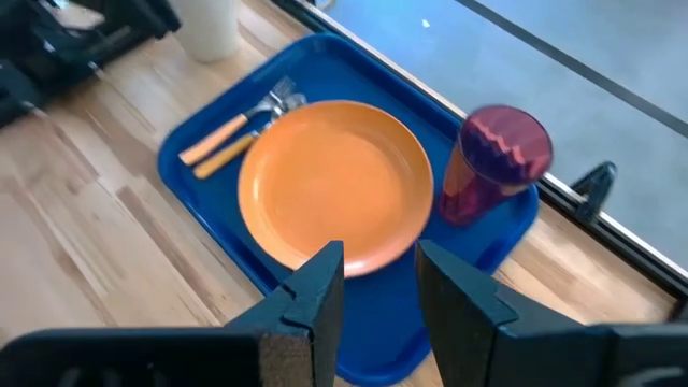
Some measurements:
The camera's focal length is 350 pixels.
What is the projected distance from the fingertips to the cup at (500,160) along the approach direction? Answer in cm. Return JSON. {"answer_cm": 22.2}
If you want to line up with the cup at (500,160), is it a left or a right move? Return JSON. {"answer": "right"}
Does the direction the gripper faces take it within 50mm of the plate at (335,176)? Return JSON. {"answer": false}
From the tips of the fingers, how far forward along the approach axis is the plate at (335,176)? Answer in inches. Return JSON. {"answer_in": 14.5}
